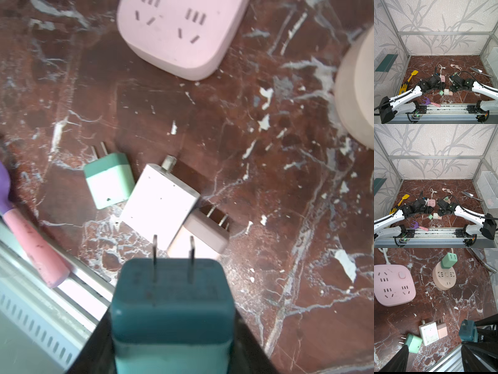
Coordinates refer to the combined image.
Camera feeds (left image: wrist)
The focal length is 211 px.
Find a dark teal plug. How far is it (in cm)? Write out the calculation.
Position in the image: (172, 301)
Opposite edges: (110, 315), (234, 315)
Size in pixels = 234 - 110 = 124 px
Actual size: about 3.9 cm
Distance from the camera = focal length * actual size / size in pixels = 211 * 3.9 / 124 = 6.6 cm
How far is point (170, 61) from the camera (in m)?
0.176
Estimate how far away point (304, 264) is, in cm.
19.0
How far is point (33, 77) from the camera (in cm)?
25.1
